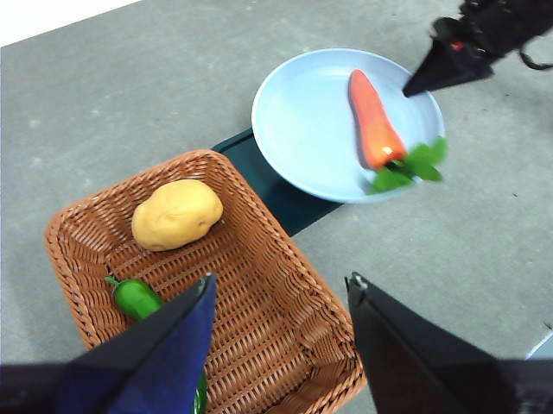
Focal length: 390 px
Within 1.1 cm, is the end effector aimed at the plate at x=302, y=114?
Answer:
no
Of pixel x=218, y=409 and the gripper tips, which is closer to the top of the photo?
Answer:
the gripper tips
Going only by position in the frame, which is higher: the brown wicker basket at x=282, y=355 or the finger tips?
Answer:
the finger tips
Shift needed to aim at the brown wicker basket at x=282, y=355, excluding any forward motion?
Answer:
left 0.1 cm, down 19.2 cm
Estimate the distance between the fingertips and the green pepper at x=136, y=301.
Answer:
28.2 cm
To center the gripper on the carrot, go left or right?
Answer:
right
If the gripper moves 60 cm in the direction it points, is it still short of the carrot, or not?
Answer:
no
